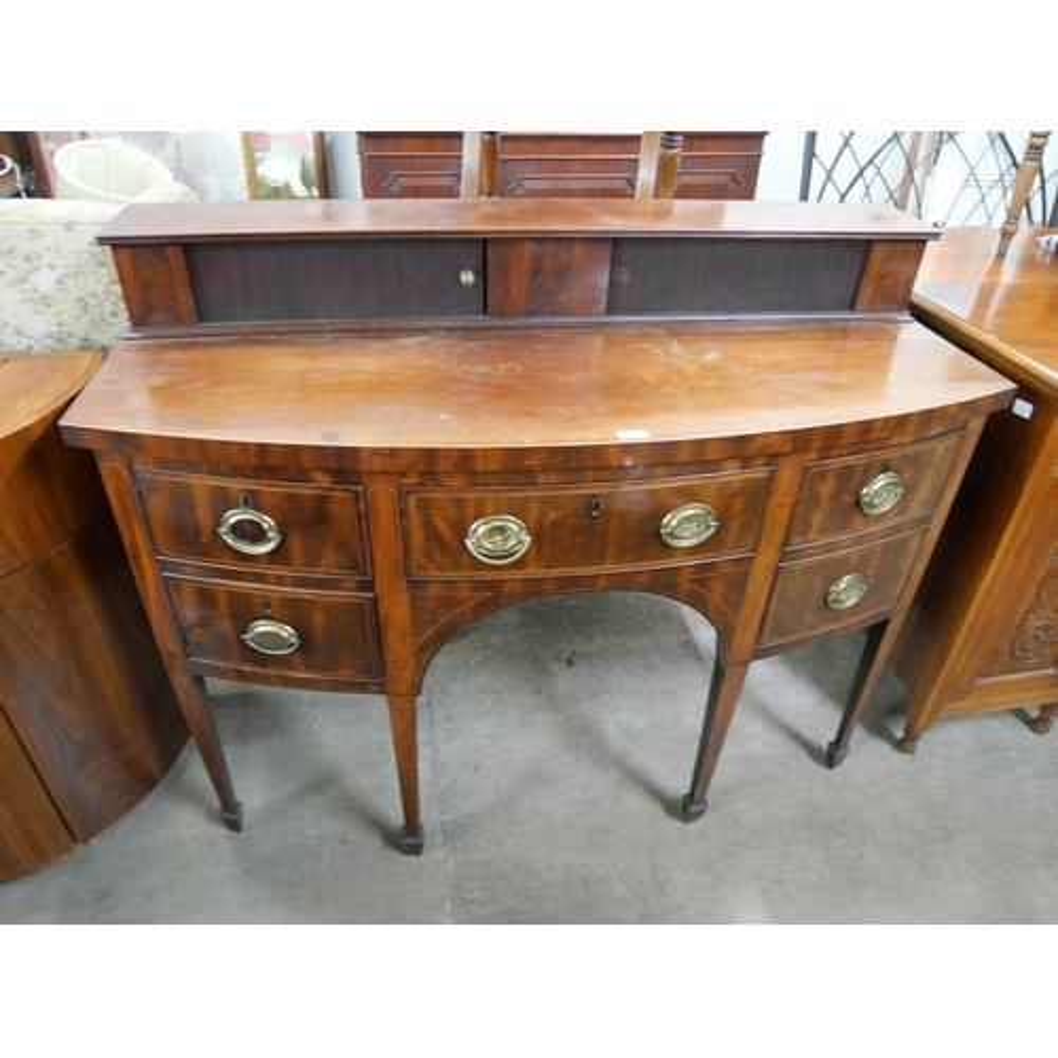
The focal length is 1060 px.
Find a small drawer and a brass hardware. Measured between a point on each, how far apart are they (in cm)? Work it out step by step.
Small drawer: at (582, 525), depth ≈ 146.6 cm
Brass hardware: at (498, 538), depth ≈ 145.7 cm
Gap in the image plane ≈ 11.8 cm
Depth gap = 146.6 - 145.7 = 0.9 cm
Straight-line distance = √(gap in the image plane² + depth gap²) = √(11.8² + 0.9²) = 11.8 cm
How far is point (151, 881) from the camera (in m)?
1.862
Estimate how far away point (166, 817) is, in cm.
197.9
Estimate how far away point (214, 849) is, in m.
1.925
